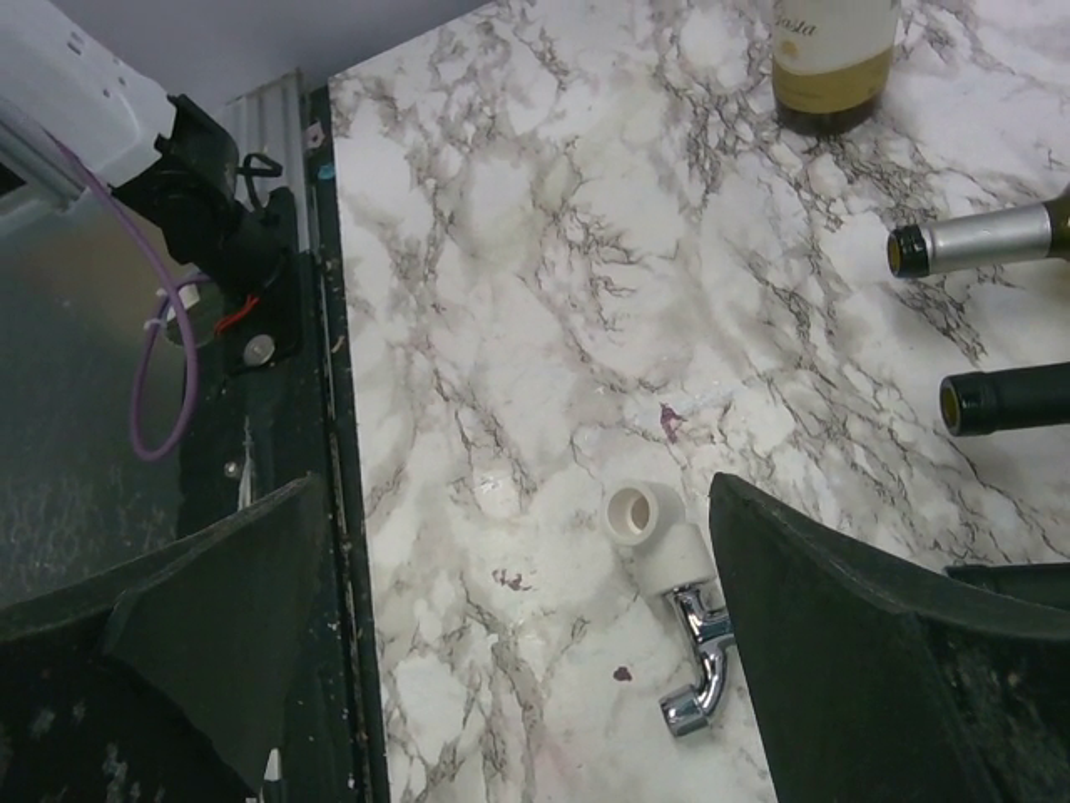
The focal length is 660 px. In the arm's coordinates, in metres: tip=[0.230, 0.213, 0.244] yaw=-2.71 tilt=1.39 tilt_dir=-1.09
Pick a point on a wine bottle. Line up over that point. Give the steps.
Wine bottle: at (830, 42)
Where the gripper would land: (651, 652)
Gap right in the image ≈ 0.152 m
Gap up in the image ≈ 0.330 m
Image right, in the arm's axes = (cos(yaw), sin(yaw)) = (cos(-2.71), sin(-2.71)) = (-0.908, -0.418)
Image up, in the arm's axes = (-sin(yaw), cos(yaw)) = (0.418, -0.908)
Move = gap right · image right + gap up · image up = 0.152 · (-0.908, -0.418) + 0.330 · (0.418, -0.908) = (0.000, -0.363) m
Goal = tip + move = (0.230, 0.213) + (0.000, -0.363) = (0.230, -0.150) m
Distance to move = √(0.000² + (-0.363)²) = 0.363 m
Lined up before moving (within 0.02 m)? 0.363 ≥ 0.02, so no
